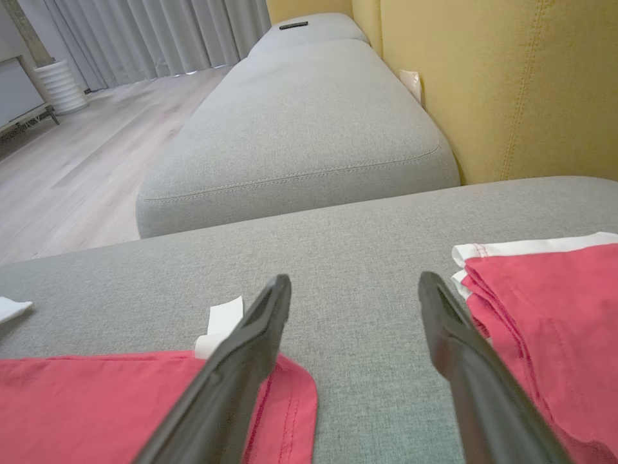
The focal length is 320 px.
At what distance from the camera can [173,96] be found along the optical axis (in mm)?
2668

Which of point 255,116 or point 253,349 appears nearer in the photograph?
point 253,349

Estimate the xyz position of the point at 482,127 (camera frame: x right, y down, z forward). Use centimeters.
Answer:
(26.0, -15.7, 45.9)

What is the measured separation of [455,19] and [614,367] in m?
0.57

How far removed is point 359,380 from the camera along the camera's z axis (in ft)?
0.58

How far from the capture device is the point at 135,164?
5.460 feet

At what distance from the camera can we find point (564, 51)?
33.2 cm

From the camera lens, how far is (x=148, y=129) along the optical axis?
209.3 centimetres

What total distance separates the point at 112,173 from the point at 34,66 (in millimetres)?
1720

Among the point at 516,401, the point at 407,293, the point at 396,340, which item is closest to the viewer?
the point at 516,401

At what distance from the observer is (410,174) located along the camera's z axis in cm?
49.9

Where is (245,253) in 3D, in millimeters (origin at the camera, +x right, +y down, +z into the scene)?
(-59, 21, 307)

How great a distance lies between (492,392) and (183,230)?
542 mm

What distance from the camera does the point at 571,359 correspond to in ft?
0.40

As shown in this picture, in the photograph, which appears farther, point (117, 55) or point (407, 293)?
point (117, 55)

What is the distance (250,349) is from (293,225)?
0.865ft

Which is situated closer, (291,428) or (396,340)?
(291,428)

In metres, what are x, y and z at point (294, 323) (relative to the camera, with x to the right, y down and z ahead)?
(-0.010, 0.065, 0.221)

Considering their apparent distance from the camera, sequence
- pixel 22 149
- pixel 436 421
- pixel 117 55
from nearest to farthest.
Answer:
pixel 436 421 → pixel 22 149 → pixel 117 55

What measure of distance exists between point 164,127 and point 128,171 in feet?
1.89

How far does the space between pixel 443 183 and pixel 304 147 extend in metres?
0.24

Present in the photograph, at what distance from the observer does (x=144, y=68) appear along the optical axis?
11.371 ft

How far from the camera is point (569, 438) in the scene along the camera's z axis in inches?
4.16
